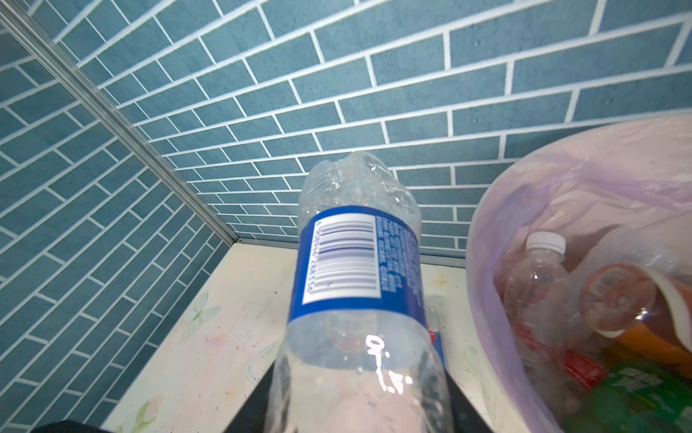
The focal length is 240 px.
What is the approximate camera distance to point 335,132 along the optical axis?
402mm

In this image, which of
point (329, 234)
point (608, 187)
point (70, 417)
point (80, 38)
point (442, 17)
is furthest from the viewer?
point (70, 417)

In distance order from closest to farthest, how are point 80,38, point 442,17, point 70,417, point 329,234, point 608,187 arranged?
point 329,234 < point 608,187 < point 442,17 < point 80,38 < point 70,417

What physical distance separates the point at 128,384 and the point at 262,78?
76.2 centimetres

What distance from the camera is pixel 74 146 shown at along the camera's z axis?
0.520m

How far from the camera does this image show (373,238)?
0.091m

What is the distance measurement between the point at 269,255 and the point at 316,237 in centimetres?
65.7

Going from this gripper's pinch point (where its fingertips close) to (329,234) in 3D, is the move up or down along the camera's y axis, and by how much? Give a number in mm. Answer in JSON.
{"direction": "up", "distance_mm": 48}

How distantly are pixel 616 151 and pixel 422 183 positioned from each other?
238 millimetres

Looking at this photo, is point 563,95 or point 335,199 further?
point 563,95

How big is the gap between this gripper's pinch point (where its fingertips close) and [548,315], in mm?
258

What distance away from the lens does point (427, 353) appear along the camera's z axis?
75mm

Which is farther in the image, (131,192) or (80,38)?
(131,192)

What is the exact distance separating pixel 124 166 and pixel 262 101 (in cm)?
45.3

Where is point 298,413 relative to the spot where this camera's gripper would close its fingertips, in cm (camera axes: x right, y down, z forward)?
(-1.3, -0.5, -3.1)

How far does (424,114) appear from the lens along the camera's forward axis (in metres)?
0.333

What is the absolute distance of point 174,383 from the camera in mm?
541

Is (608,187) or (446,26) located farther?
(446,26)

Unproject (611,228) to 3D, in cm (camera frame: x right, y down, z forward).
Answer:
(26.5, 0.0, 24.8)

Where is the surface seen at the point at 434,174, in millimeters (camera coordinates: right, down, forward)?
(135, -79, 396)

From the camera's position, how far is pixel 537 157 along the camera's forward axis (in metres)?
0.205

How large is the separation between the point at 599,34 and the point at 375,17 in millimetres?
214

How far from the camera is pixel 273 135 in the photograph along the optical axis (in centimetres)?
45.2

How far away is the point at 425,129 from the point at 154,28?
1.438 ft

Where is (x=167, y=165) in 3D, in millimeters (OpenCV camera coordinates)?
(-496, -154, 656)

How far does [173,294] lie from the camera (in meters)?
0.700

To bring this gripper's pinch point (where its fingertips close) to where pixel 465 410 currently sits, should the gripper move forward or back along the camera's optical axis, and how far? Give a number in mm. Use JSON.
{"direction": "back", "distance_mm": 29}
